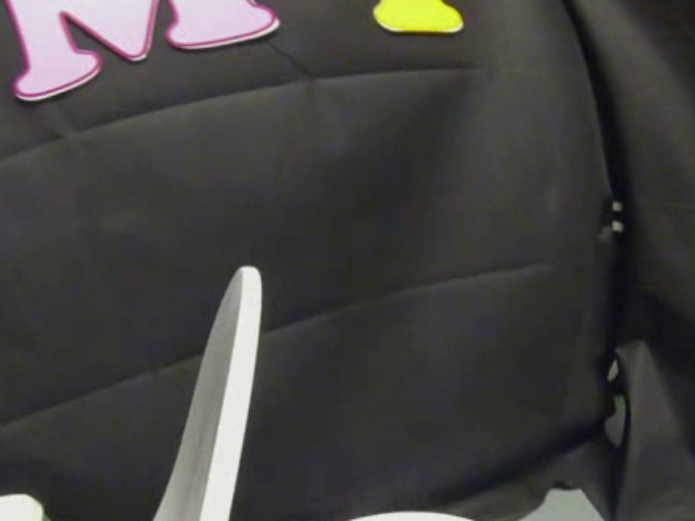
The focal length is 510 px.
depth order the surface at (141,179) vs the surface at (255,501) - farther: the surface at (255,501)
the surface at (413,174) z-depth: 850 mm
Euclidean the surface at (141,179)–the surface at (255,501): 682 mm
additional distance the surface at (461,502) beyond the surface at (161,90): 469 mm
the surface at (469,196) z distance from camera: 904 mm
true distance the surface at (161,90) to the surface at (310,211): 303 mm
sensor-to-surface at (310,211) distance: 788 mm
